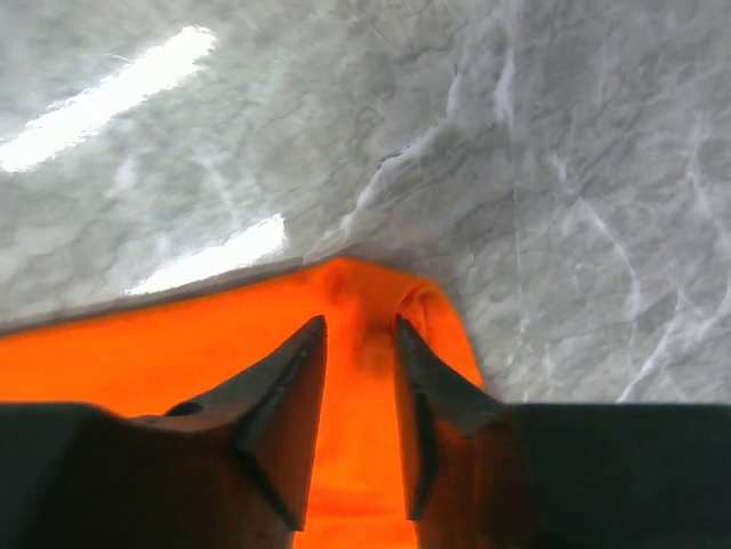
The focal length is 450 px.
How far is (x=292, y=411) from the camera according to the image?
95mm

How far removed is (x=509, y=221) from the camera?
0.160 m

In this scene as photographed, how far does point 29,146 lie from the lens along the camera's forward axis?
0.451 ft

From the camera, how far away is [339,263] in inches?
6.42

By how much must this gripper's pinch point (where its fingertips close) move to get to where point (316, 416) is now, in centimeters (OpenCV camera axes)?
(-1.1, 2.3, -1.9)

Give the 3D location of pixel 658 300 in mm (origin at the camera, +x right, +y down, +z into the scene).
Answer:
(116, 12, 183)

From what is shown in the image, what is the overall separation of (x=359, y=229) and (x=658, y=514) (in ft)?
0.444

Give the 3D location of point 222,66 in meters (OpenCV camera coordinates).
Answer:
(-0.044, -0.059, 0.129)

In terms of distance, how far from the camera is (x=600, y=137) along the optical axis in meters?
0.146

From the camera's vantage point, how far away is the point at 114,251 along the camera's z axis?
15.7 cm

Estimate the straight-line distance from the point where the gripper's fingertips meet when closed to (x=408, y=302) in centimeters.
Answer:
2.4

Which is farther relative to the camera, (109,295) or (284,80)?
(109,295)

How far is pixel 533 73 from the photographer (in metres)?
0.135

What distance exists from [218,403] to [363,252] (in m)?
0.094

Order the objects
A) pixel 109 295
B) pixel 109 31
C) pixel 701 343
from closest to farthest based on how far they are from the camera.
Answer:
1. pixel 109 31
2. pixel 109 295
3. pixel 701 343

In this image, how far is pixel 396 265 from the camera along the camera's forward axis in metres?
0.167

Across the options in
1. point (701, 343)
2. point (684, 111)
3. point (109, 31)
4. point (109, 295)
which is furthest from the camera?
point (701, 343)

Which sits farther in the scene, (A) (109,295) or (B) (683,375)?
(B) (683,375)

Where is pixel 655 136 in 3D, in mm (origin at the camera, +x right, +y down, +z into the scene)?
(93, -45, 147)

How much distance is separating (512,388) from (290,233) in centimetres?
12.2

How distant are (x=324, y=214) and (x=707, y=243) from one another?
0.145m

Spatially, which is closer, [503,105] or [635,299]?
[503,105]

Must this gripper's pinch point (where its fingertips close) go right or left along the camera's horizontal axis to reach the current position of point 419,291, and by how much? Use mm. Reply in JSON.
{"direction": "right", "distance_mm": 22}

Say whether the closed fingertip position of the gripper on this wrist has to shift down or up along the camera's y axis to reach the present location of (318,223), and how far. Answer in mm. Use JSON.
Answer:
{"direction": "up", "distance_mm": 35}

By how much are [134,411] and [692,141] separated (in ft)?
0.743

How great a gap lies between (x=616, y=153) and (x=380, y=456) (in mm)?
150

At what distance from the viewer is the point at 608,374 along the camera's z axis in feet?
0.667
